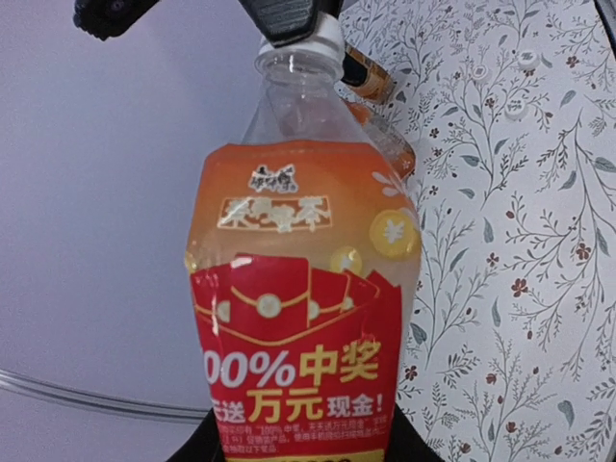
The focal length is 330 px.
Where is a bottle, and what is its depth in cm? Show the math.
Location: (304, 245)
Opposite edges: (189, 237), (420, 237)
Span in pixels = 420 - 189 = 231 px
Real span ≈ 4.8 cm
Distance from the camera = focal length · real span / span in pixels = 330 · 4.8 / 231 = 6.9 cm
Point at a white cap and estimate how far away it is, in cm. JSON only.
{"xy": [325, 42], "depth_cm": 9.7}
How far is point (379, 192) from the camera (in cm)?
6.8
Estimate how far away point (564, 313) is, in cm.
23.5
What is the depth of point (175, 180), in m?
0.666
